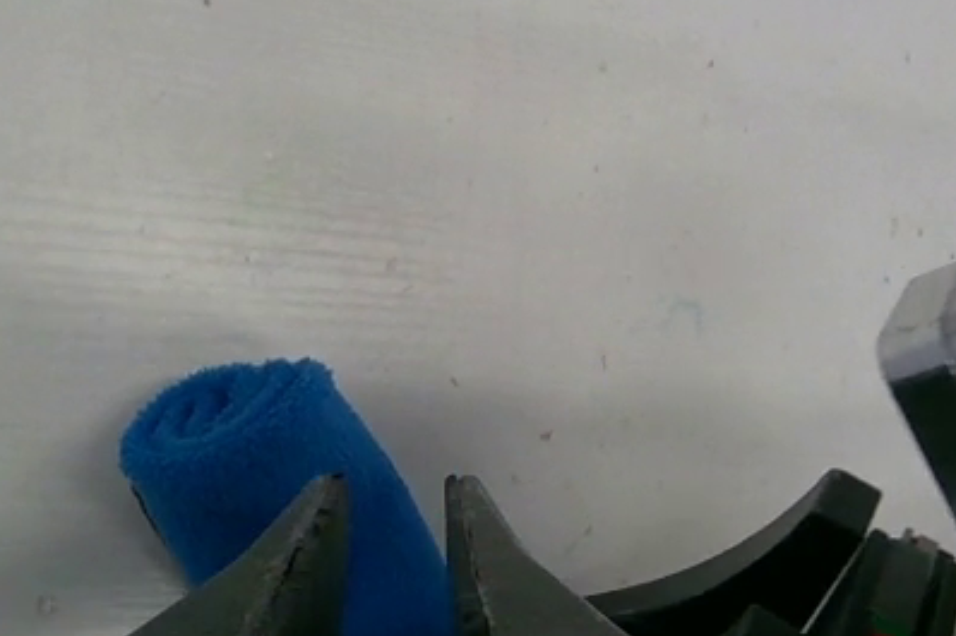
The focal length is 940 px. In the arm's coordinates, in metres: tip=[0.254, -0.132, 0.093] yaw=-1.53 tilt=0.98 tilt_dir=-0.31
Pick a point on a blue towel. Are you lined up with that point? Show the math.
Blue towel: at (229, 445)
Where the gripper would land, going straight down: (301, 464)
Gap right in the image: about -0.014 m
Gap up in the image: about 0.005 m
Image right, in the arm's axes = (cos(yaw), sin(yaw)) = (cos(-1.53), sin(-1.53)) = (0.041, -0.999)
Image up, in the arm's axes = (-sin(yaw), cos(yaw)) = (0.999, 0.041)
Move = gap right * image right + gap up * image up = -0.014 * (0.041, -0.999) + 0.005 * (0.999, 0.041) = (0.004, 0.014) m
Target = tip + move = (0.254, -0.132) + (0.004, 0.014) = (0.258, -0.118) m
Distance to move = sqrt(0.004^2 + 0.014^2) = 0.015 m
Lined up (within 0.02 m)? 0.015 < 0.02, so yes
